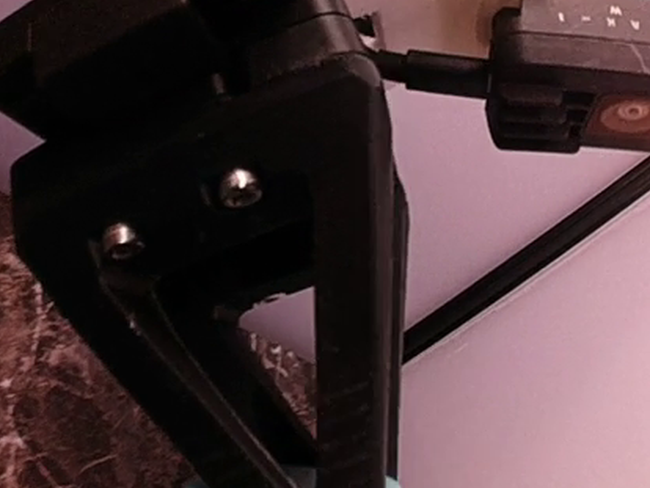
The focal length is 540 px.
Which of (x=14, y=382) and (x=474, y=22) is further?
(x=14, y=382)

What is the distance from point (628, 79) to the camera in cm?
8.8

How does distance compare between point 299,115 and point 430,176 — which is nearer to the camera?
point 299,115

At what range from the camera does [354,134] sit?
0.073m

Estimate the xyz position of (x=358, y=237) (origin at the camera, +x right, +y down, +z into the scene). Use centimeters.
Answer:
(0.5, -0.1, 7.4)

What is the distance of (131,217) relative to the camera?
0.258ft

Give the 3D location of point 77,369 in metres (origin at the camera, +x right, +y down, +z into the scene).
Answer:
(-0.193, 0.093, 0.379)

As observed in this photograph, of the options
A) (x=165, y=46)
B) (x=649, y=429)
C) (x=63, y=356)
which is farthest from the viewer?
(x=649, y=429)

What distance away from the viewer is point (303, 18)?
0.262ft

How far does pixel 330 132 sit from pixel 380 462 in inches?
1.90

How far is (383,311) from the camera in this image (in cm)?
7.5

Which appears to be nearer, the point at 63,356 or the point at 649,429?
the point at 63,356

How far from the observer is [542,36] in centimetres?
8.9

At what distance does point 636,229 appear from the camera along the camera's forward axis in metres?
0.653

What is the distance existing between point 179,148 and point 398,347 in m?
0.045

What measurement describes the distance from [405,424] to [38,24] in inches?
29.33

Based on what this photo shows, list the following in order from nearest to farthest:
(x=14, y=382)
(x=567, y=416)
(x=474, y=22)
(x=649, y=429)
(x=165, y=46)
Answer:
(x=165, y=46) < (x=474, y=22) < (x=14, y=382) < (x=649, y=429) < (x=567, y=416)

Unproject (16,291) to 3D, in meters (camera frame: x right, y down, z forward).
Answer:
(-0.242, 0.032, 0.374)

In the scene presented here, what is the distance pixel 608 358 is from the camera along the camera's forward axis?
1.953 feet

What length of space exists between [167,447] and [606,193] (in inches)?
25.24

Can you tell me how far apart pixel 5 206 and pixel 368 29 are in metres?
0.423

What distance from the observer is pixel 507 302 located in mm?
733

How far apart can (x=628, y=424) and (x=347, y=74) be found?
62.7 cm
